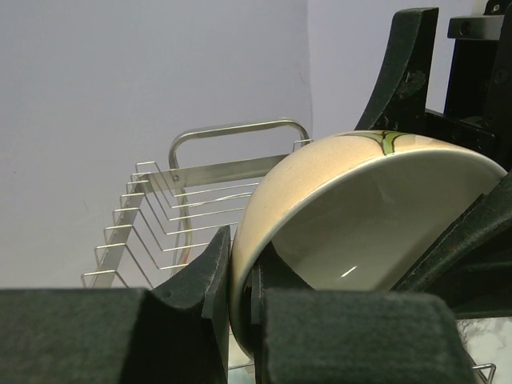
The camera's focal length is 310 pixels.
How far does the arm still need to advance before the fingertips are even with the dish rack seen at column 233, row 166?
23.6 cm.

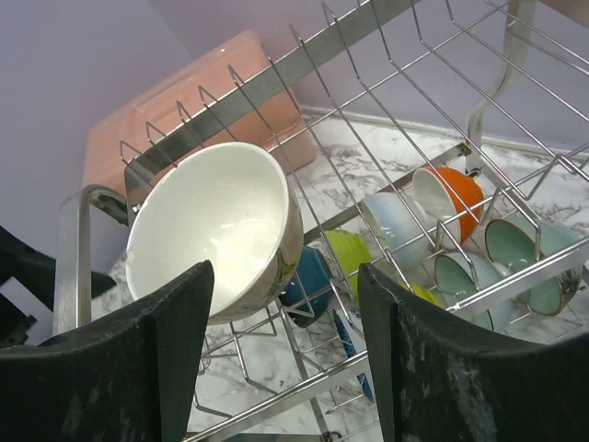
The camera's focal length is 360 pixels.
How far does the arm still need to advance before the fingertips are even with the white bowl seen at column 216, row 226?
8.9 cm.

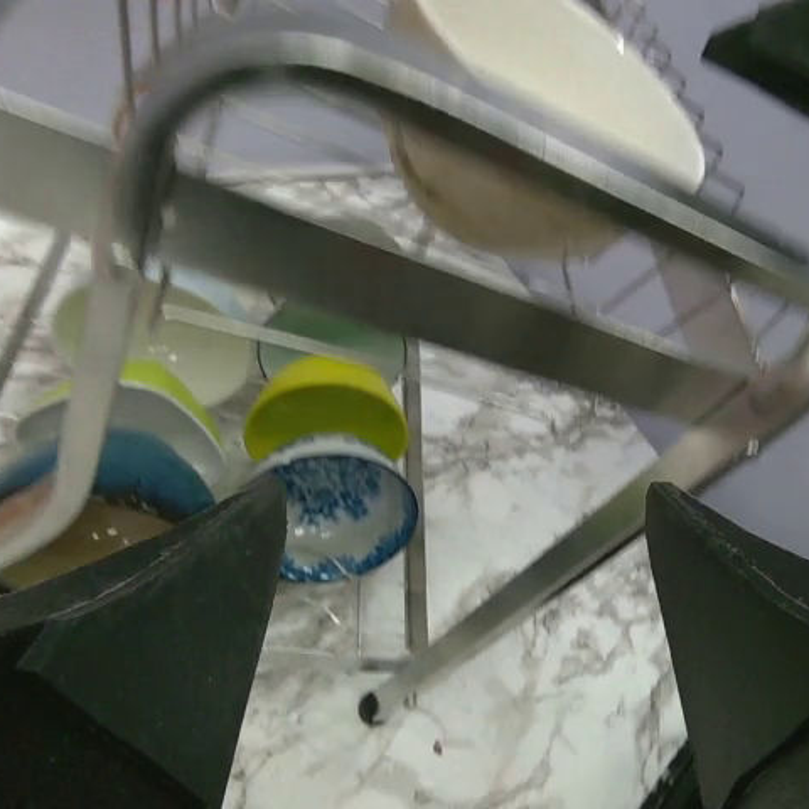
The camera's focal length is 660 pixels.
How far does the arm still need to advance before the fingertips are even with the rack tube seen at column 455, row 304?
5.3 cm.

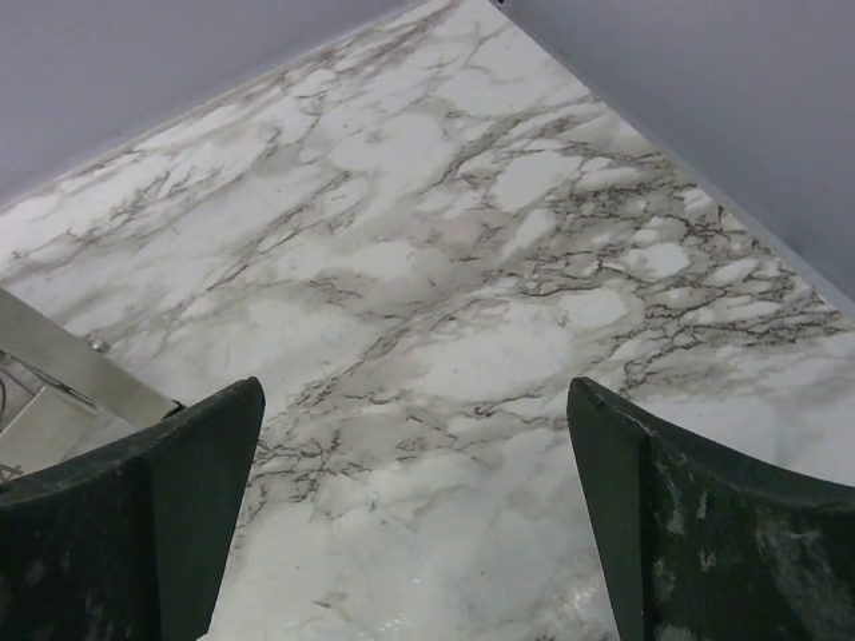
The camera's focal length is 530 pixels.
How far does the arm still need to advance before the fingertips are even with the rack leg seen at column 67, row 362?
5.5 cm.

